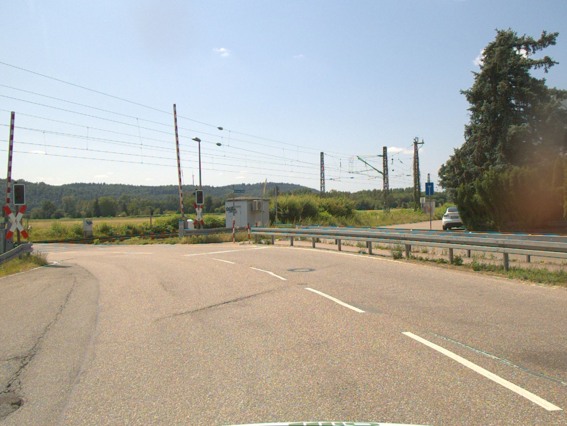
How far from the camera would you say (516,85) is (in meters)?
29.3

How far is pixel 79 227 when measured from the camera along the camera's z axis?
49154 mm

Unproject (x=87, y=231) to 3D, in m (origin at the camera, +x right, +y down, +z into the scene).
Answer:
(-16.57, 1.50, 49.13)

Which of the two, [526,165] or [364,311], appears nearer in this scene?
[364,311]

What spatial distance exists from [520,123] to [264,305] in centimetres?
2394

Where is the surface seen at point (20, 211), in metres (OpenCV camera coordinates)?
(-10.05, -0.05, 22.27)

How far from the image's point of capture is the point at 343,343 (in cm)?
657

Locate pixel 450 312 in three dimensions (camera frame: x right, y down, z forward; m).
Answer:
(2.54, 1.45, 8.64)

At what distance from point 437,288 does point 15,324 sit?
736 cm

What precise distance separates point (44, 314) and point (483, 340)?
6556 millimetres

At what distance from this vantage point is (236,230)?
3166cm

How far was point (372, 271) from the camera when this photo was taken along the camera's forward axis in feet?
47.3

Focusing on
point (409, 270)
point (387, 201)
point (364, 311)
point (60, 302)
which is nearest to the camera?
point (364, 311)

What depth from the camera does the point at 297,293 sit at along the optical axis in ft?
35.5

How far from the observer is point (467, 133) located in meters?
30.5

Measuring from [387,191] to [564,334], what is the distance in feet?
214

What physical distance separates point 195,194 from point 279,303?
922 inches

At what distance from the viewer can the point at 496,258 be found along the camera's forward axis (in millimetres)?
16208

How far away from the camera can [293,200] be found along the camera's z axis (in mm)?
40387

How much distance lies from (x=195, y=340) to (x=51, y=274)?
10.7 m

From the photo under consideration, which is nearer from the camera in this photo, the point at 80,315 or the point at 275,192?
the point at 80,315

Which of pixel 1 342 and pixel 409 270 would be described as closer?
pixel 1 342

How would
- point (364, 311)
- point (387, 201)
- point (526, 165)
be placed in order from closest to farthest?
point (364, 311), point (526, 165), point (387, 201)
